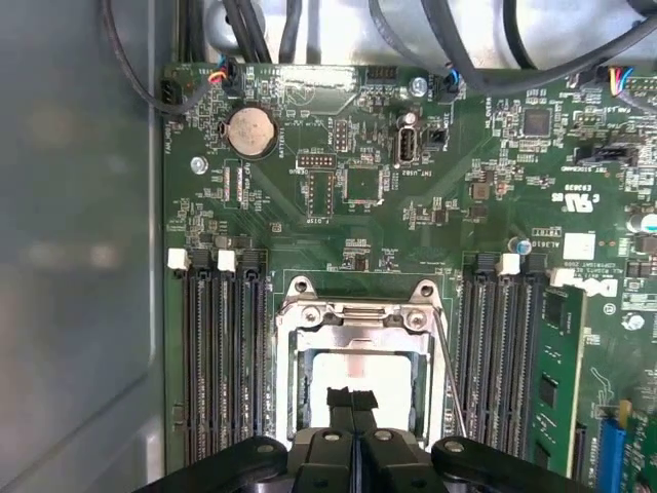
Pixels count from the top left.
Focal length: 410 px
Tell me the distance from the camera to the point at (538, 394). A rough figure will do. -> 0.18 meters.
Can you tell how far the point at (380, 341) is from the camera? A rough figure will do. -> 0.18 meters.
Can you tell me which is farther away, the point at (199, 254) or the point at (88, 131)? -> The point at (199, 254).
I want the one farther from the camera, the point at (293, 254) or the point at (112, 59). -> The point at (293, 254).
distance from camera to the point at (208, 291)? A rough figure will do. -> 0.18 meters.
